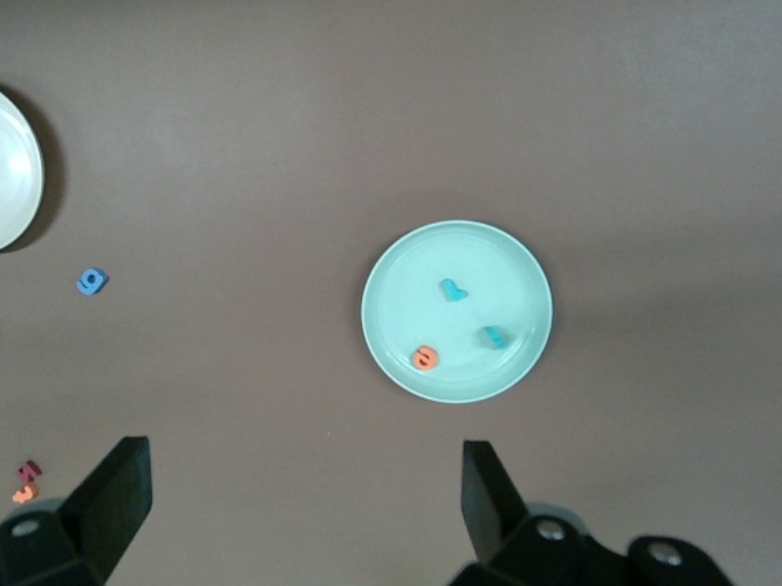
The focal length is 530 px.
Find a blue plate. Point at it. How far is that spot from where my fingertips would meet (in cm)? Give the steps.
Where the fingertips would meet: at (311, 452), depth ≈ 16.4 cm
Blue plate: at (457, 290), depth ≈ 57.3 cm
Forward = object depth − fingertip depth = 57.3 − 16.4 = 40.9 cm
Right of the fingertips ≈ 13.0 cm
Down from the fingertips ≈ -2.6 cm
Distance = √(forward² + right² + down²) = √(40.9² + 13.0² + (-2.6)²) = 43.0 cm
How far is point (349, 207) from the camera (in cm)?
57.5
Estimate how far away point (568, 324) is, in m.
0.57
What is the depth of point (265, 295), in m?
0.60
